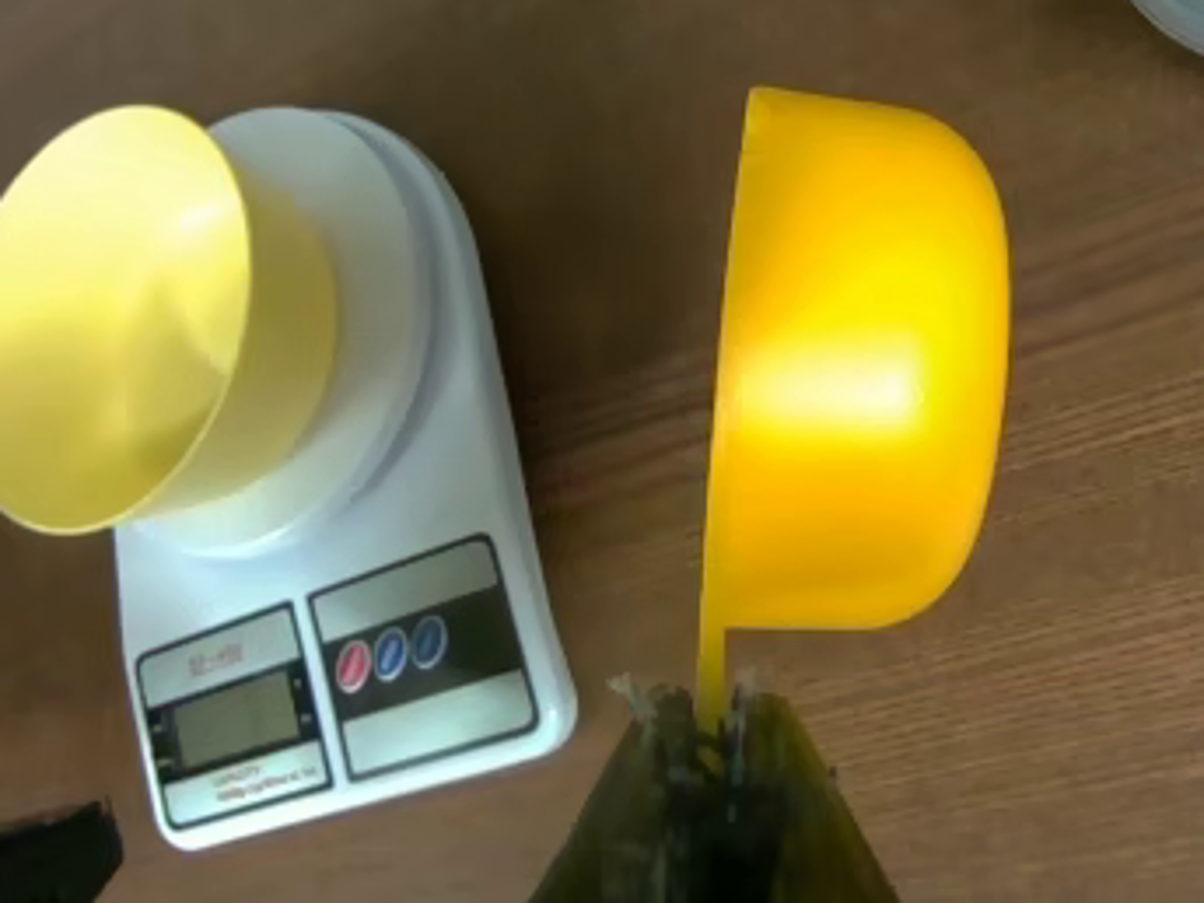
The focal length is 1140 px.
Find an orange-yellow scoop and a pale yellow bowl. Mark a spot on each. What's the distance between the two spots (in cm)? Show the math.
Orange-yellow scoop: at (862, 334), depth ≈ 9.3 cm
Pale yellow bowl: at (148, 302), depth ≈ 36.0 cm
Difference in the image plane ≈ 19.7 cm
Depth difference = 36.0 − 9.3 = 26.7 cm
Total distance = √(difference in the image plane² + depth difference²) = √(19.7² + 26.7²) = 33.2 cm
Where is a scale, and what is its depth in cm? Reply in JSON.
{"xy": [348, 677], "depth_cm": 33.0}
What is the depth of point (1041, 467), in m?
0.281
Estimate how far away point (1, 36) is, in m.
0.503
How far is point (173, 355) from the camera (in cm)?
35.4
